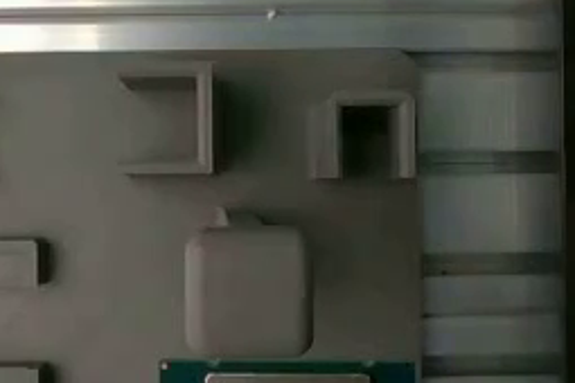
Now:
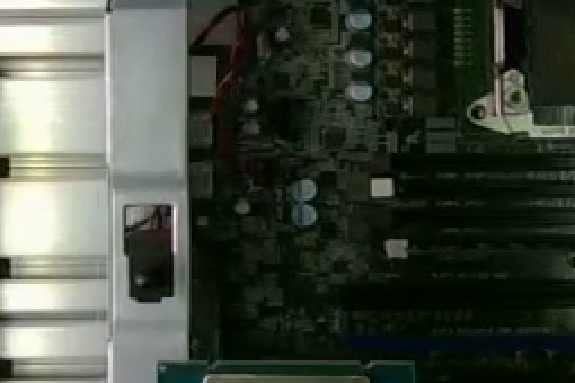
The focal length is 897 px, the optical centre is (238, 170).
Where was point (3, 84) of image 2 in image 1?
[427, 79]
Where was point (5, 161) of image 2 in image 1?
[427, 156]
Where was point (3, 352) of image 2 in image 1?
[430, 349]
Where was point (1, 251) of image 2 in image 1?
[428, 247]
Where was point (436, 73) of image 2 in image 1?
out of view
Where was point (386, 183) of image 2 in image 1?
out of view
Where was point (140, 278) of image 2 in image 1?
out of view
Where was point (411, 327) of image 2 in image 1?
out of view
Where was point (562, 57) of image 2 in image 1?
out of view
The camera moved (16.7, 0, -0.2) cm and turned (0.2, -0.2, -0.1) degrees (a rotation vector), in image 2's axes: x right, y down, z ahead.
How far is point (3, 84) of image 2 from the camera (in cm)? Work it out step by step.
Same point in image 1: (427, 79)
Lens distortion: small
Without the rotation = (427, 79) rotated by (-0.2, 0.2, 0.1) degrees = (430, 82)
Shift in x = 430 - 3 = 427 px
Pixels from centre = 430 - 238 = 192 px
Depth = (focal length * move right - pixels from centre * move ahead) / shift = (897 * 16.7 - 192 * (-0.2)) / 427 = (14979.9 - (-38.4)) / 427 = 15018.3 / 427 = 35.2 cm
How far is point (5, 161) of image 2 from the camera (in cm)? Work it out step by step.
Same point in image 1: (427, 156)
Lens distortion: small
Without the rotation = (427, 156) rotated by (-0.2, 0.2, 0.1) degrees = (430, 159)
Shift in x = 430 - 5 = 425 px
Pixels from centre = 430 - 238 = 192 px
Depth = (focal length * move right - pixels from centre * move ahead) / shift = (897 * 16.7 - 192 * (-0.2)) / 425 = (14979.9 - (-38.4)) / 425 = 15018.3 / 425 = 35.3 cm
